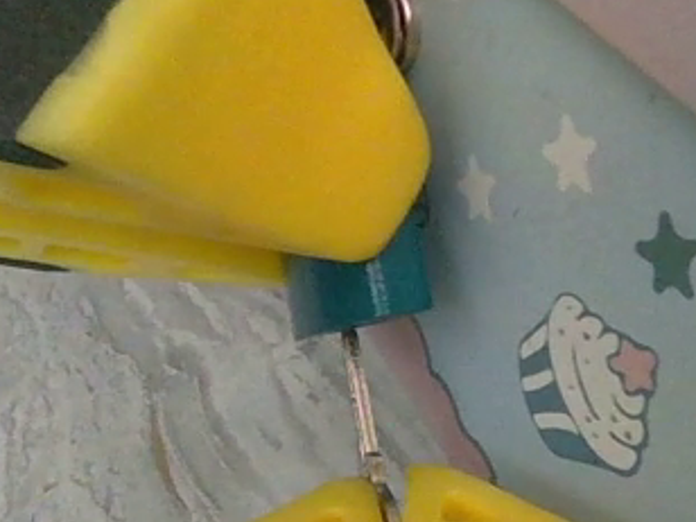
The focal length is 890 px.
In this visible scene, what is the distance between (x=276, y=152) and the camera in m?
0.077

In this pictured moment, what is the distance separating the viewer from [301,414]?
0.191 m

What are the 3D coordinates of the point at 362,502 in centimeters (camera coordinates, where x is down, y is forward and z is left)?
(2.3, 8.6, -0.1)

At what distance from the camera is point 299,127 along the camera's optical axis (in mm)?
77

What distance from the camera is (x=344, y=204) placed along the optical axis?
8.7cm

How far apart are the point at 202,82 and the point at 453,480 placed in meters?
0.047

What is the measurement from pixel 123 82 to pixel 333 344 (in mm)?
140

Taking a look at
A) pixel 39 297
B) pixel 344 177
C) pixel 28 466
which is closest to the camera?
pixel 344 177

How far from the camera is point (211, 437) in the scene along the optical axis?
0.634 ft

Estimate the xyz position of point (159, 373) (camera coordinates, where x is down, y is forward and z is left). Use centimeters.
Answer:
(2.5, 20.4, 4.2)

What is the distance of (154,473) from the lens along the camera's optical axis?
0.630ft

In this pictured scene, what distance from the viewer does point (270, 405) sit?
0.194m

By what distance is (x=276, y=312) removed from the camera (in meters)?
0.205

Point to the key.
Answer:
(362,403)

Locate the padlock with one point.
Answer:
[360,285]

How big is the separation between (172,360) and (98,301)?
28mm

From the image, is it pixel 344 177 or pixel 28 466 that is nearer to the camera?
pixel 344 177

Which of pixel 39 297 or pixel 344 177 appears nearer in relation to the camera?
pixel 344 177

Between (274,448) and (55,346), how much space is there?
0.206 feet
